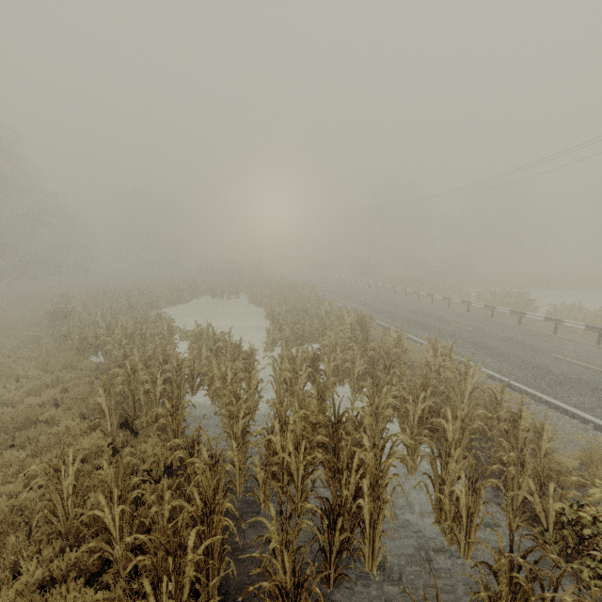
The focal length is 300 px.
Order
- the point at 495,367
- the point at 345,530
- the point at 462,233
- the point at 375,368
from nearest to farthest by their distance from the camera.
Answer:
the point at 345,530 < the point at 375,368 < the point at 495,367 < the point at 462,233

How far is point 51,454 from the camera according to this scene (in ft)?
21.3

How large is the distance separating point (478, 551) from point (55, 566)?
631 centimetres

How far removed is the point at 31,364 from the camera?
39.2ft

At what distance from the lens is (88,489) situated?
5402 mm

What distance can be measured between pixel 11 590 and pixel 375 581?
461cm

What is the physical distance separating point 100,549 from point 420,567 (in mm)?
4958

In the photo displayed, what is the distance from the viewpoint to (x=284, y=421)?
5.58 metres

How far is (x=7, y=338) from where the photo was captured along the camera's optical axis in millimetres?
15516

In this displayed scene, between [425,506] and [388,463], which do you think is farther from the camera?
[425,506]

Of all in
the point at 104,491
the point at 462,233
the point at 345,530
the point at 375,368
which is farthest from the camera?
the point at 462,233

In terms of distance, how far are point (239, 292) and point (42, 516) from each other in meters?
29.3

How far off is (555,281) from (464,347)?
3417 cm

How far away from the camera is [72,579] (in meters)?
4.03

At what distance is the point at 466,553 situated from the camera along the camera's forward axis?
181 inches

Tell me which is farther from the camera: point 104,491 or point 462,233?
point 462,233

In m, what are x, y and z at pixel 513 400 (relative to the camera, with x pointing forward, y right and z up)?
(9.03, 6.36, -2.98)

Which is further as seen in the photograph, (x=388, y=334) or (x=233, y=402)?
(x=388, y=334)
